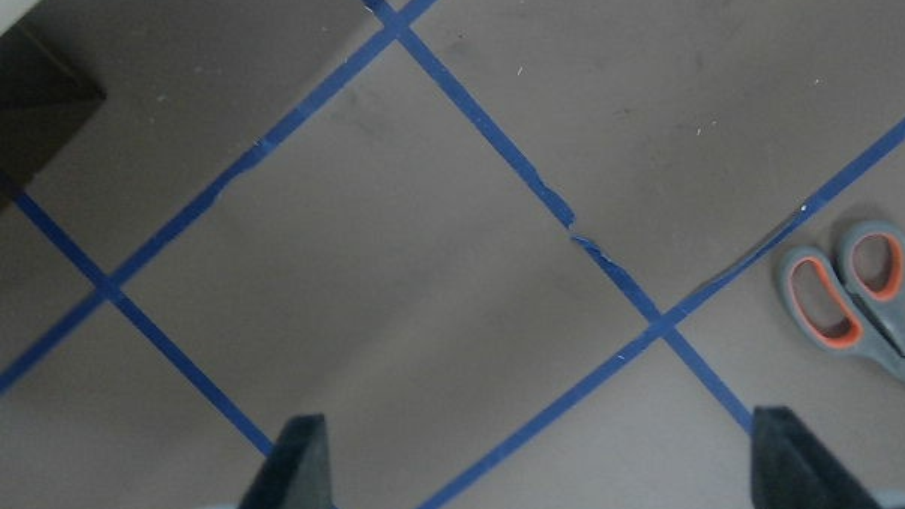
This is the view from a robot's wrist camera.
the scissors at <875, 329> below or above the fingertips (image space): Above.
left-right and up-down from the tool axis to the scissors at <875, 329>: 21.7 centimetres right, 5.9 centimetres down.
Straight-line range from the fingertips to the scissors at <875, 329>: 33.3 centimetres.
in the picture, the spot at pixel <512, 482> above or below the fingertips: Below.
